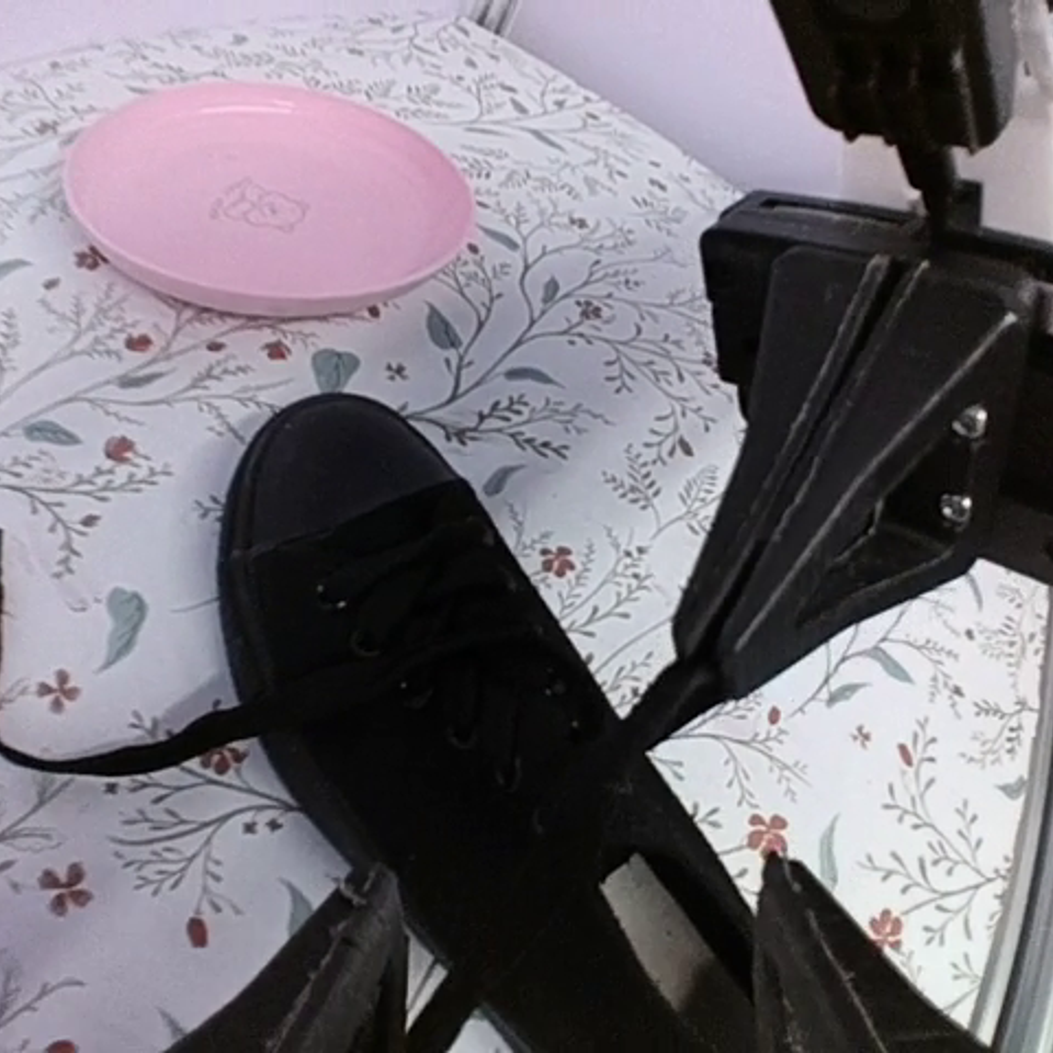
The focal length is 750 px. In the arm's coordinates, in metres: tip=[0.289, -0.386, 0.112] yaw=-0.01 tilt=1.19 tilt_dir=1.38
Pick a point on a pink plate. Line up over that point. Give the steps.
Pink plate: at (244, 198)
Where the gripper would land: (435, 950)
Offset right in the picture: about -0.131 m
Offset up in the picture: about 0.299 m
Picture right, in the arm's axes = (cos(yaw), sin(yaw)) = (cos(-0.01), sin(-0.01)) = (1.000, -0.010)
Picture up, in the arm's axes = (-sin(yaw), cos(yaw)) = (0.010, 1.000)
Move = offset right * picture right + offset up * picture up = -0.131 * (1.000, -0.010) + 0.299 * (0.010, 1.000) = (-0.128, 0.300) m
Goal = tip + move = (0.289, -0.386) + (-0.128, 0.300) = (0.161, -0.086) m
Distance to move = sqrt((-0.128)^2 + 0.300^2) = 0.326 m
Lined up before the move (within 0.02 m)? 0.326 >= 0.02, so no
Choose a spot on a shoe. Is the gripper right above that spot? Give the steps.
Shoe: at (420, 700)
Where the gripper would land: (435, 950)
Offset right in the picture: about -0.012 m
Offset up in the picture: about 0.057 m
Picture right, in the arm's axes = (cos(yaw), sin(yaw)) = (cos(-0.01), sin(-0.01)) = (1.000, -0.010)
Picture up, in the arm's axes = (-sin(yaw), cos(yaw)) = (0.010, 1.000)
Move = offset right * picture right + offset up * picture up = -0.012 * (1.000, -0.010) + 0.057 * (0.010, 1.000) = (-0.011, 0.057) m
Goal = tip + move = (0.289, -0.386) + (-0.011, 0.057) = (0.278, -0.329) m
Distance to move = sqrt((-0.011)^2 + 0.057^2) = 0.058 m
Lined up (within 0.02 m)? 0.058 >= 0.02, so no
